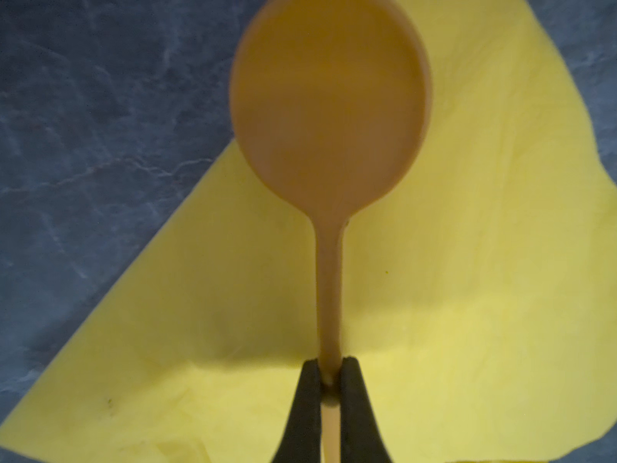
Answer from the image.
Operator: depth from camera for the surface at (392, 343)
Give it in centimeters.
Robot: 10.3cm.
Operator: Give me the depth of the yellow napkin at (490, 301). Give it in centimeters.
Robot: 9.7cm.
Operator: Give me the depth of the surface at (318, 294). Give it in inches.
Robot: 3.2in.
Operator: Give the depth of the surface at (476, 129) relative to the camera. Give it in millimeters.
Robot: 77mm.
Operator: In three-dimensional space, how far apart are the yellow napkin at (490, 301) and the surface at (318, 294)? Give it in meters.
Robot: 0.070m.
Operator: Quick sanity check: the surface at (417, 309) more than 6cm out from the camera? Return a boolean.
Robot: True
